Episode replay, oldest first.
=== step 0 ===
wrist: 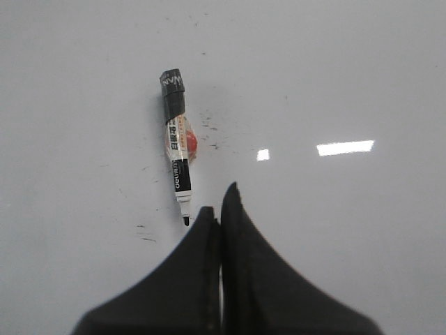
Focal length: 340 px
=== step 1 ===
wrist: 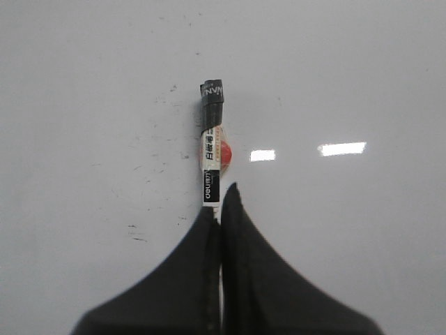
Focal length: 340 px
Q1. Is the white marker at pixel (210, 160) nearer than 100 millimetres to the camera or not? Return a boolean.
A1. False

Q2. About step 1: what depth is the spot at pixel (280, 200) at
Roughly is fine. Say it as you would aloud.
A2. Three hundred twenty-one millimetres.

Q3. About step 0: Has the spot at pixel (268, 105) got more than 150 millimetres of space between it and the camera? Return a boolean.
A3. True

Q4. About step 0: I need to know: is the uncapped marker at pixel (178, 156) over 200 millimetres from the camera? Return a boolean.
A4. True

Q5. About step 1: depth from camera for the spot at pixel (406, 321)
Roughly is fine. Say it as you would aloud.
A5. Three hundred two millimetres.

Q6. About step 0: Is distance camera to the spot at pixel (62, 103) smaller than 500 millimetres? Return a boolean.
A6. True

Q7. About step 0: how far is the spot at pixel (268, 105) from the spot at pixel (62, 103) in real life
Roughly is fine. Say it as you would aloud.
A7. Two hundred two millimetres.

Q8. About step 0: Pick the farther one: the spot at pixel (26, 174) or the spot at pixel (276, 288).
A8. The spot at pixel (26, 174).

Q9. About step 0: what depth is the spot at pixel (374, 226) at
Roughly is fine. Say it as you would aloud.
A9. Three hundred eleven millimetres.

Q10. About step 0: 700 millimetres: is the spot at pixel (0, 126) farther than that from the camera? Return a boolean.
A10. False

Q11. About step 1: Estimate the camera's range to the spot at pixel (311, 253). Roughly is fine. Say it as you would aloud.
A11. Three hundred fourteen millimetres.

